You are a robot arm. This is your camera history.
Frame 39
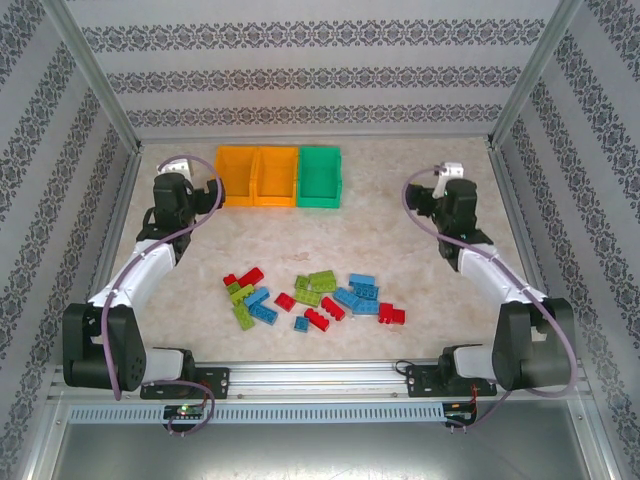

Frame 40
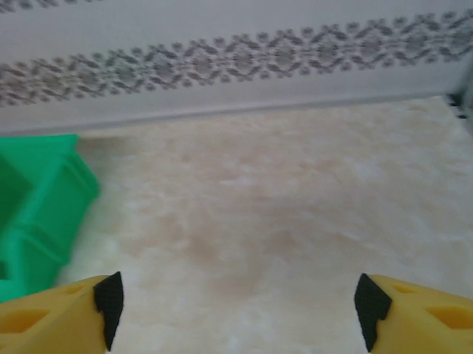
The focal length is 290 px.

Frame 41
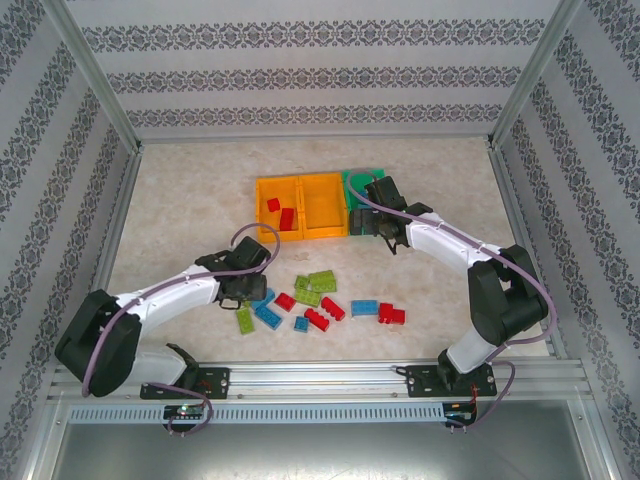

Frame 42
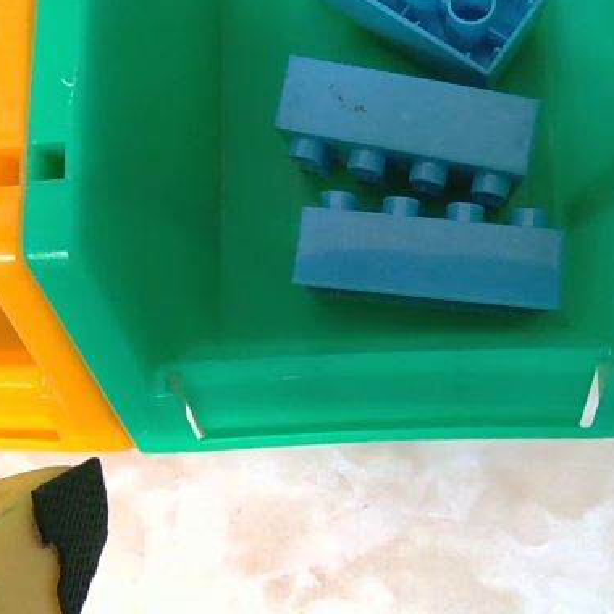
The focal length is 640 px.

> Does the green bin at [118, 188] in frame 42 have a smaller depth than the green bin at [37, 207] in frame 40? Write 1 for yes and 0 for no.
1
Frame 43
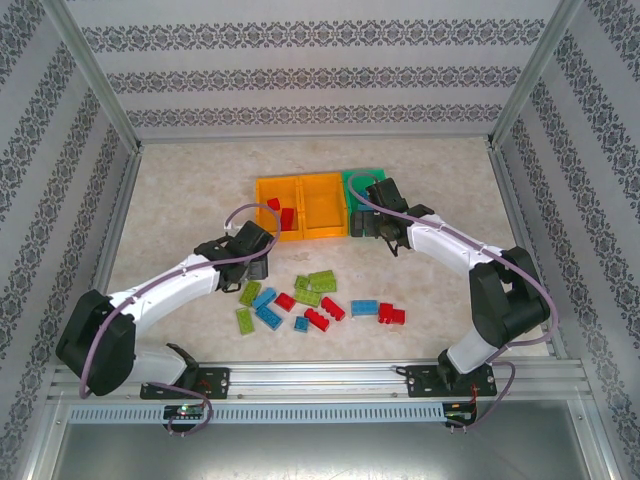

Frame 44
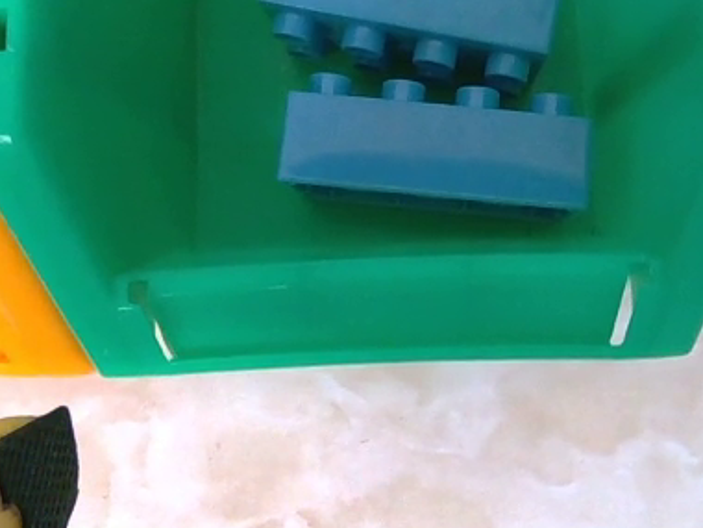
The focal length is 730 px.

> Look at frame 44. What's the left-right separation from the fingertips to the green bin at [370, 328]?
7 millimeters left
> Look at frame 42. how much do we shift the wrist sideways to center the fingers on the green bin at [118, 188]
54 millimeters left
